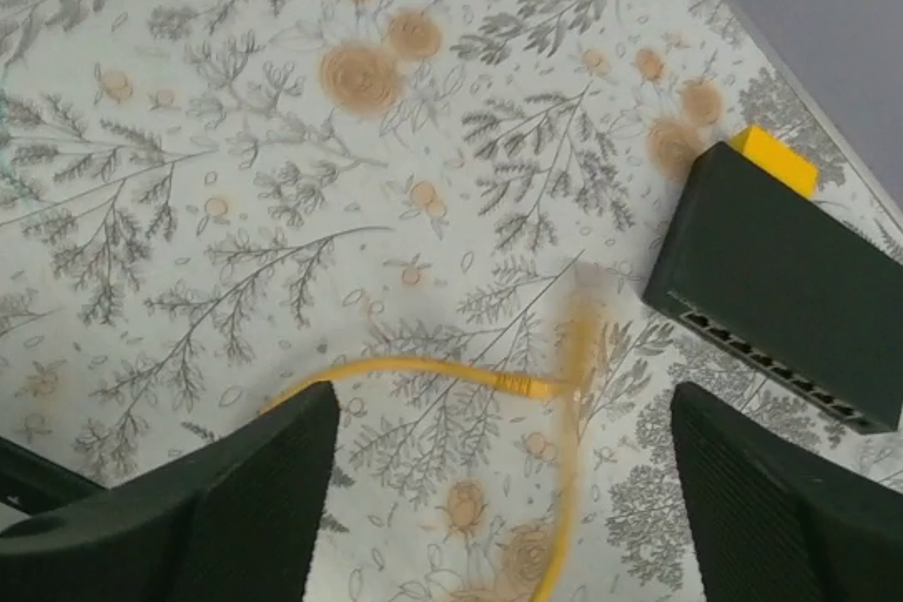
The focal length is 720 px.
> Which way should the adapter slide to reach the farther side edge of the photo, left or right?
Left
> Which vertical edge of the picture, right or left, is furthest from the adapter?
Left
